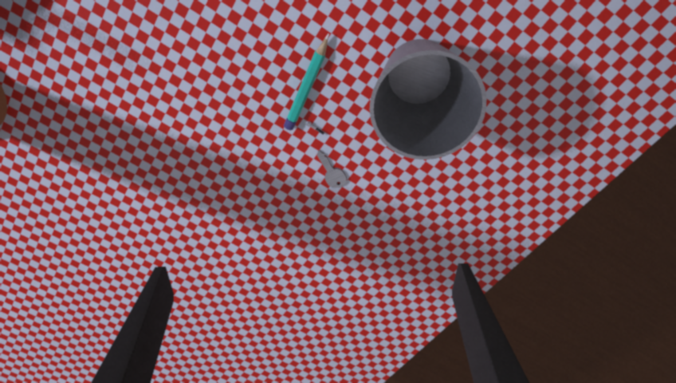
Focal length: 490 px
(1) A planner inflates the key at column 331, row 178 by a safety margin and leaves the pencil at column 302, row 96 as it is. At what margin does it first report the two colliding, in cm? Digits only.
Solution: 3.3
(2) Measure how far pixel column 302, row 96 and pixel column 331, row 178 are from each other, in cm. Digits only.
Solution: 9.2
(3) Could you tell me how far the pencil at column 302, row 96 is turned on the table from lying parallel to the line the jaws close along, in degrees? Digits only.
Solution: 66
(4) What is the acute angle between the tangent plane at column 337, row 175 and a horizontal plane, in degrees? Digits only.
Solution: 0
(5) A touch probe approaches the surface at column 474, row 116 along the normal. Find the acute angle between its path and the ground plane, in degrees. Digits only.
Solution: 9
